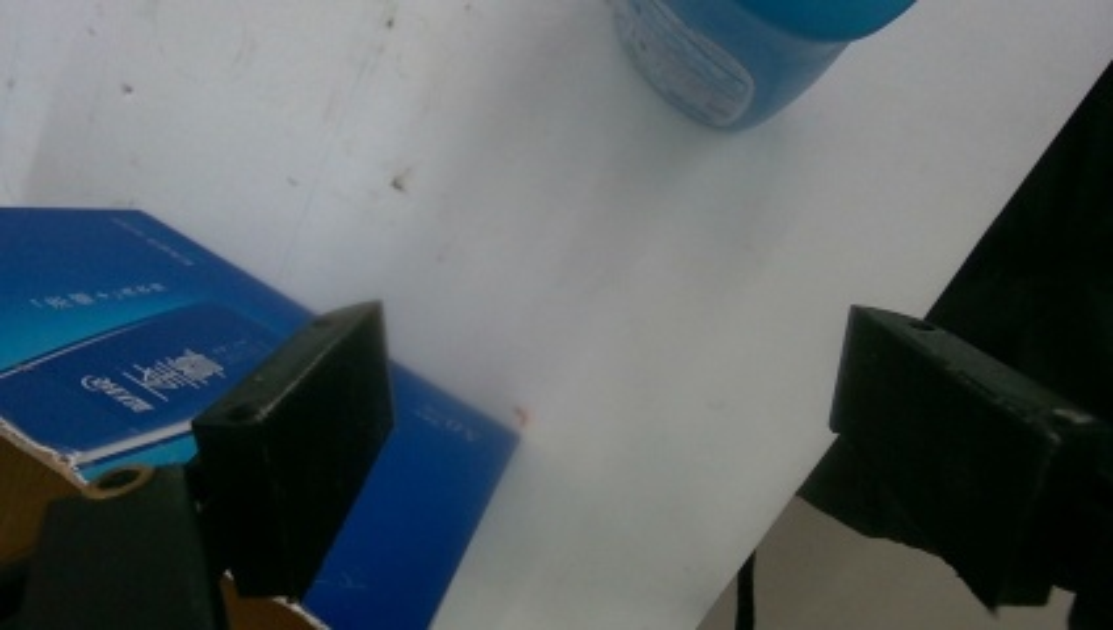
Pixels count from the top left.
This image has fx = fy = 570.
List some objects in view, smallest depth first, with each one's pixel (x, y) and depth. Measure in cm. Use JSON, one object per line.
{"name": "blue plastic bottle", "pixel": [728, 64], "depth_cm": 15.5}
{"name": "blue cardboard box", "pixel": [119, 329], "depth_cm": 21.1}

